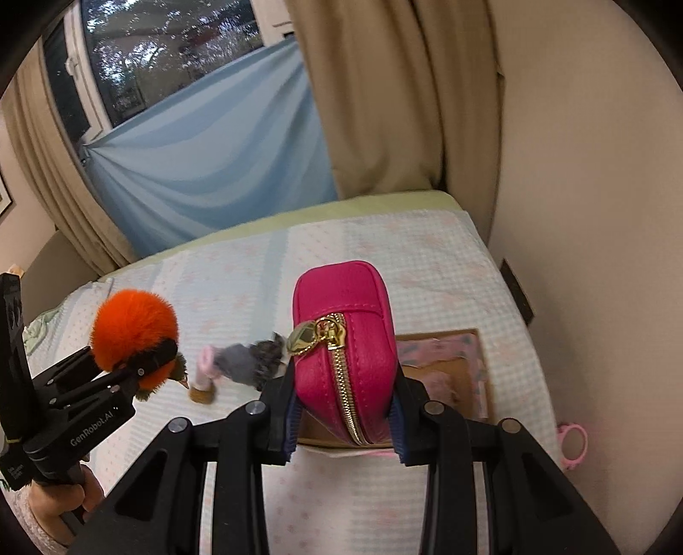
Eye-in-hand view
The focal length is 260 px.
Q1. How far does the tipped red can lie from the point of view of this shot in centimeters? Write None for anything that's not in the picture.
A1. None

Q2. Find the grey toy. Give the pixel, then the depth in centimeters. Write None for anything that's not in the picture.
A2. (243, 363), 44.5 centimeters

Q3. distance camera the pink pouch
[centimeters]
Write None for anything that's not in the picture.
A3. 8.9 centimeters.

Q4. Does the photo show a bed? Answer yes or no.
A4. Yes.

